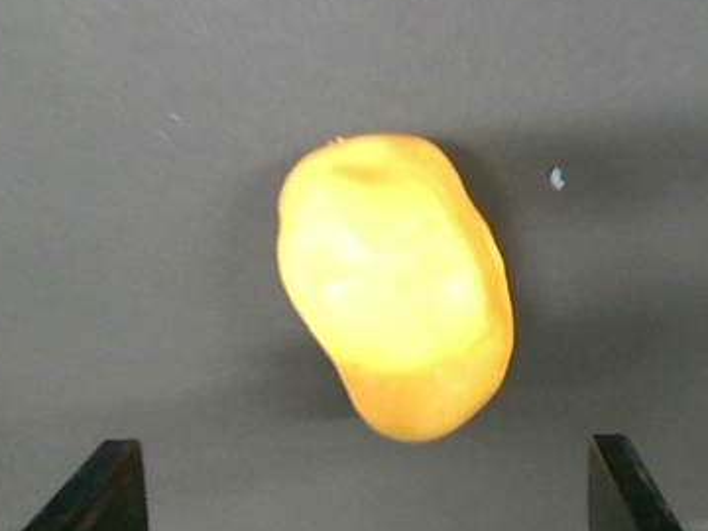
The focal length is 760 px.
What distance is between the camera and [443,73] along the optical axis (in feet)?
0.77

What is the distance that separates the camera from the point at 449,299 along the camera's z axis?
0.671ft

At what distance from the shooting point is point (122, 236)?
258 millimetres

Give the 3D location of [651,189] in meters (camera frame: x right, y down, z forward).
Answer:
(0.097, -0.024, 0.239)

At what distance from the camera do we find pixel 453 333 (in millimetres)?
208

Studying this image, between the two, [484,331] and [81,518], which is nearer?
[81,518]

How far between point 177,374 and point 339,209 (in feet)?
0.34

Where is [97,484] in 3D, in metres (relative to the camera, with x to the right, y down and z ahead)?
(-0.044, 0.037, 0.138)

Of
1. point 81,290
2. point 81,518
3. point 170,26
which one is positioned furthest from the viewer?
point 81,290

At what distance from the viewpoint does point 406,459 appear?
274 mm

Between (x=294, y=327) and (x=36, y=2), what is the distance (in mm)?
132

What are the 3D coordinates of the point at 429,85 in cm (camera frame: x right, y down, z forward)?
(2.4, -5.7, 23.6)

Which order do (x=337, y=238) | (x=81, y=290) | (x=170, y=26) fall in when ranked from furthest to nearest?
1. (x=81, y=290)
2. (x=170, y=26)
3. (x=337, y=238)

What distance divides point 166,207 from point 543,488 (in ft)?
0.54

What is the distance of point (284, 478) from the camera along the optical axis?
28.0cm

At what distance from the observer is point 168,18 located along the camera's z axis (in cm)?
23.6

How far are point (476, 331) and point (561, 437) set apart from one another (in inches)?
3.20

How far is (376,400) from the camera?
0.22 metres

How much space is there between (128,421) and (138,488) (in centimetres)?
12.5

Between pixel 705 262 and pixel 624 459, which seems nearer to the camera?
pixel 624 459

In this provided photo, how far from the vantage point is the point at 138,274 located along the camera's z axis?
0.858 feet

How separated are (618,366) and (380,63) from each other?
130 mm

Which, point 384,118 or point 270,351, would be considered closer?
point 384,118
